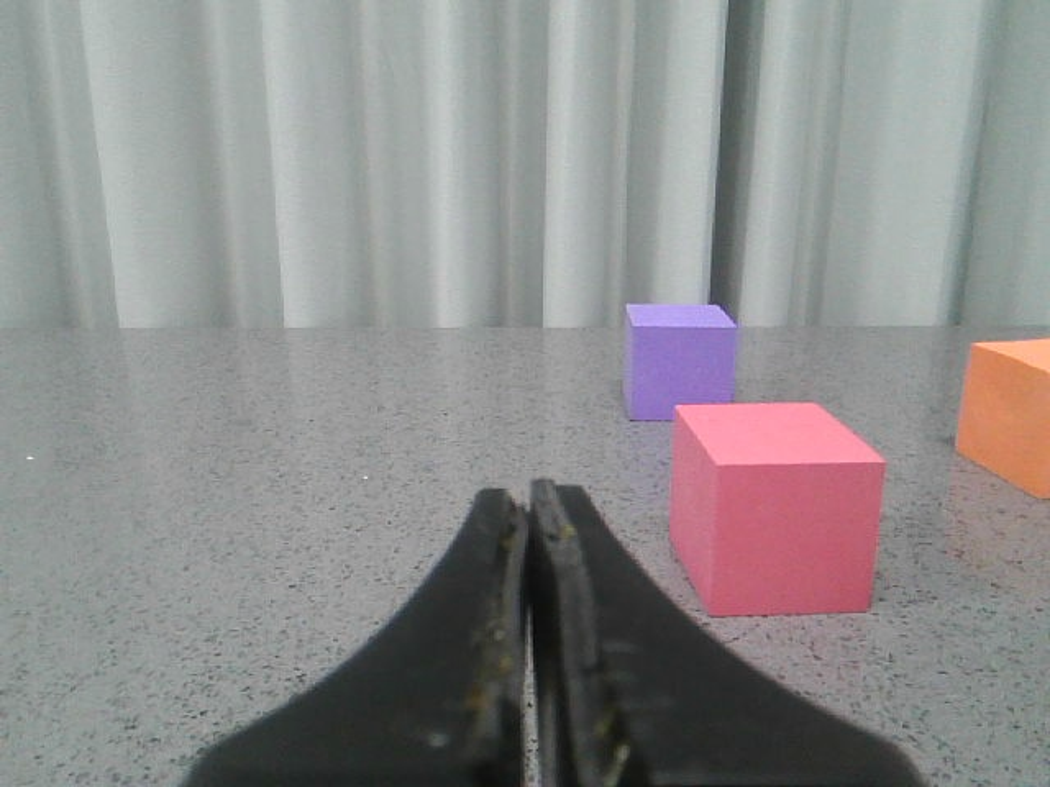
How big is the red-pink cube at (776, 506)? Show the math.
Physical size ≈ 8.4 cm
Opposite edges: (776, 404), (776, 614)
Size in pixels = 614 - 404 = 210 px
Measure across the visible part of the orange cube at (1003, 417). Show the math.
Physical size ≈ 6.9 cm
Opposite edges: (1003, 341), (1003, 477)
Size in pixels = 477 - 341 = 136 px
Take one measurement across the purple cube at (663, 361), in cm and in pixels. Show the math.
Physical size ≈ 6.5 cm
Opposite edges: (624, 361), (734, 361)
Size in pixels = 734 - 624 = 110 px
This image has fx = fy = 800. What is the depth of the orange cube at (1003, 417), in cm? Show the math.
Distance from the camera = focal length * physical size / size in pixels = 800 * 6.9 / 136 = 40.6 cm
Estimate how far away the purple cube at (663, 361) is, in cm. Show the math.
Distance from the camera = focal length * physical size / size in pixels = 800 * 6.5 / 110 = 47.3 cm
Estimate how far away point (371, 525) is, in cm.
36.6
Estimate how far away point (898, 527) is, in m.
0.365
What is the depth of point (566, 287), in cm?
71.6
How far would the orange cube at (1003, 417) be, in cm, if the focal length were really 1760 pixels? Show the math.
Distance from the camera = focal length * physical size / size in pixels = 1760 * 6.9 / 136 = 89.3 cm
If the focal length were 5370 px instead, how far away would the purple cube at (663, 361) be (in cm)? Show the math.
Distance from the camera = focal length * physical size / size in pixels = 5370 * 6.5 / 110 = 317.3 cm
